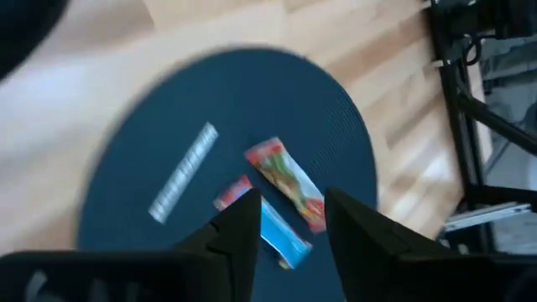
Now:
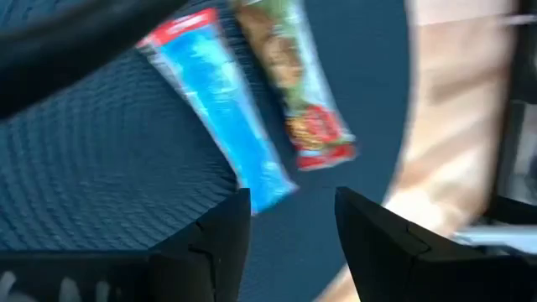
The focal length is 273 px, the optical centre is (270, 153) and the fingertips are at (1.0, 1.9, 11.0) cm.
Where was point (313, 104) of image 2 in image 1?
[309, 199]
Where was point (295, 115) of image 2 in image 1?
[302, 209]
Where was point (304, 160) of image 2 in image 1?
[313, 229]
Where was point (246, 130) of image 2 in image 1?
[277, 227]
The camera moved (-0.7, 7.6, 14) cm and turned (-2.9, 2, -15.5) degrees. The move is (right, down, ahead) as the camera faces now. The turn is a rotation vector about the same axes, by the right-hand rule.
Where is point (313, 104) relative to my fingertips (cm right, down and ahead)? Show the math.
Match in image 1: (309, 199)
Lens distortion: small
Corrected for the turn = (309, 199) rotated by (2.9, -2, 15.5) degrees = (287, 192)
Parallax in y = 192 − 104 = 88 px
Pixels from centre = 192 − 153 = 39 px
Depth = (focal length × move down − pixels from centre × move ahead) / parallax = (273 × 7.6 − 39 × 14) / 88 = (2074.8 − 546) / 88 = 1528.8 / 88 = 17.4 cm
Right of the camera = (x − centre x) × depth / focal length = (313 − 270) × 17.4 / 273 = 2.7 cm
Down from the camera = (y − centre y) × depth / focal length = (104 − 153) × 17.4 / 273 = -3.1 cm
Offset = (right, down, depth) − fingertips = (2.7, -3.1, 17.4) − (1.0, 1.9, 11.0) = (1.7, -5.0, 6.4) cm
If I closed now, would that point be between the fingertips? no
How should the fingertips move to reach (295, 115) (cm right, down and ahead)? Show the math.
Match in image 1: (302, 209)
Lens distortion: small
Corrected for the turn = (302, 209) rotated by (2.9, -2, 15.5) degrees = (278, 200)
Parallax in y = 200 − 115 = 85 px
Pixels from centre = 200 − 153 = 47 px
Depth = (focal length × move down − pixels from centre × move ahead) / parallax = (273 × 7.6 − 47 × 14) / 85 = (2074.8 − 658) / 85 = 1416.8 / 85 = 16.7 cm
Right of the camera = (x − centre x) × depth / focal length = (295 − 270) × 16.7 / 273 = 1.5 cm
Down from the camera = (y − centre y) × depth / focal length = (115 − 153) × 16.7 / 273 = -2.3 cm
Offset = (right, down, depth) − fingertips = (1.5, -2.3, 16.7) − (1.0, 1.9, 11.0) = (0.5, -4.2, 5.7) cm
If I closed now, would that point be between the fingertips? no
